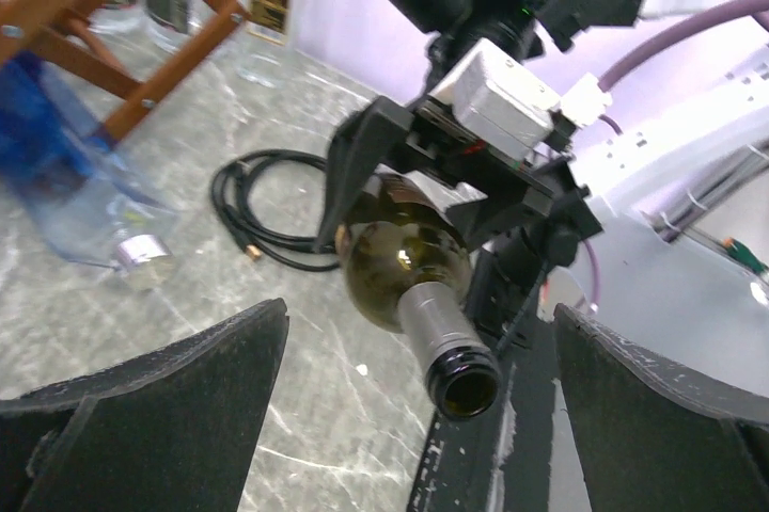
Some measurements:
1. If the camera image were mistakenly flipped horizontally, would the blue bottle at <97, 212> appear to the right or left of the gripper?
Right.
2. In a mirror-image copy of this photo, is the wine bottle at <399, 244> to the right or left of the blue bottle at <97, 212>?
Left.
